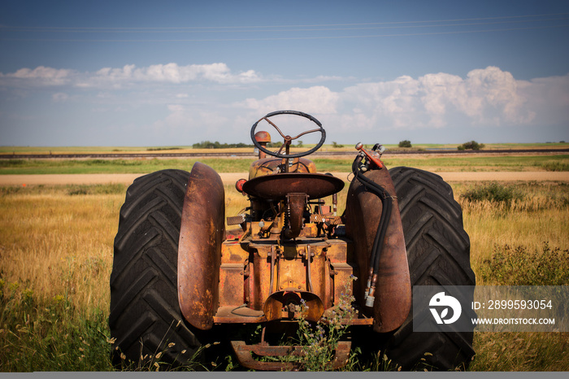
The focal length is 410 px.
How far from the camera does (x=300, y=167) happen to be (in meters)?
4.18

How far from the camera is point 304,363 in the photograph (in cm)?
261

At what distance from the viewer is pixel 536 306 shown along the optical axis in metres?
4.82

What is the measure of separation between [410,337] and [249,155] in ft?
184

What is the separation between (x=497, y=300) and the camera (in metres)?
4.83

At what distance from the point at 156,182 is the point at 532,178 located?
21651mm

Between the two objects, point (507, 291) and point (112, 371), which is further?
point (507, 291)

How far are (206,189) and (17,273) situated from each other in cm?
439

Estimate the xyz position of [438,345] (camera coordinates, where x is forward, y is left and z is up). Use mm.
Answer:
(2645, -987, -998)

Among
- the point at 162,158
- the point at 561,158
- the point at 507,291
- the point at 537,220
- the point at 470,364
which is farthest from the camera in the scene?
the point at 162,158

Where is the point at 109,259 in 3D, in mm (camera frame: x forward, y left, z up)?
(6414, 2723, -1080)

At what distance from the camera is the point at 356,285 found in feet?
9.96

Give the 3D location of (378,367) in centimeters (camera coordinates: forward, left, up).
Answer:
(295, -67, -127)

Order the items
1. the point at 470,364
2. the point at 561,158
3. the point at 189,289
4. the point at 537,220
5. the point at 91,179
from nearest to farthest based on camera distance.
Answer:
the point at 189,289
the point at 470,364
the point at 537,220
the point at 91,179
the point at 561,158

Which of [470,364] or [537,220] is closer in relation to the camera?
[470,364]

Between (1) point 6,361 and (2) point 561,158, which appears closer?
(1) point 6,361

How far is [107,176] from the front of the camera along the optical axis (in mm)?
31688

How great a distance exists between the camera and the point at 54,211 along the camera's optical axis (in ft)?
37.2

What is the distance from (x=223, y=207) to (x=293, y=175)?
36.0 inches

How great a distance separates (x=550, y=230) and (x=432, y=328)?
6.56 m

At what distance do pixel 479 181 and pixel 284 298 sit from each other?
19.9 meters

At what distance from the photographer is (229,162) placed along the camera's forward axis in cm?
4566

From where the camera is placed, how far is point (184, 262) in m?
2.64
